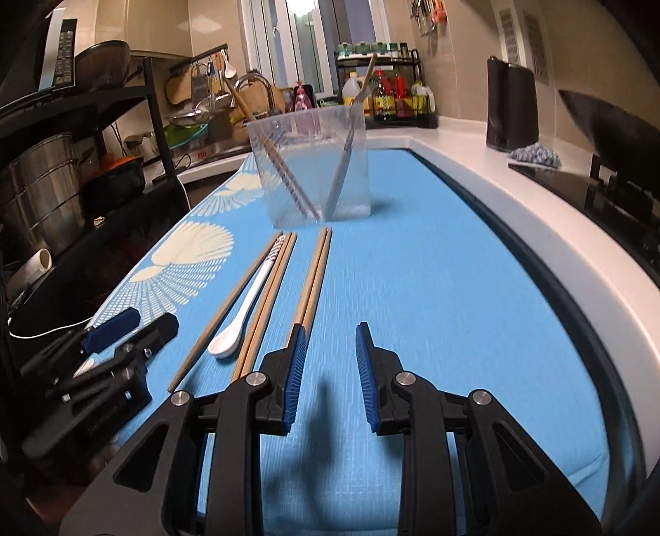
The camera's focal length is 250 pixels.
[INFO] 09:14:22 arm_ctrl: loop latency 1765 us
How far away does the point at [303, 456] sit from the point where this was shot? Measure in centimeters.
Around 11.2 centimetres.

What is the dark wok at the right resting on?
The wok is sitting on the stove.

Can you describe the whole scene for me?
This is a kitchen with a blue-covered surface holding wooden chopsticks, a white spoon and a clear container with utensils in it. Dark gripper jaws with blue pads reach in from the bottom of the view. Around the edges are pots on a black rack, a pale counter with a wok on a stove, and a rack of bottles near the window.

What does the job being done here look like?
It looks like utensils are being sorted or put into a clear container.

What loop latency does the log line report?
1765 us

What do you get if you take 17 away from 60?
Taking 17 away from 60 leaves 43.

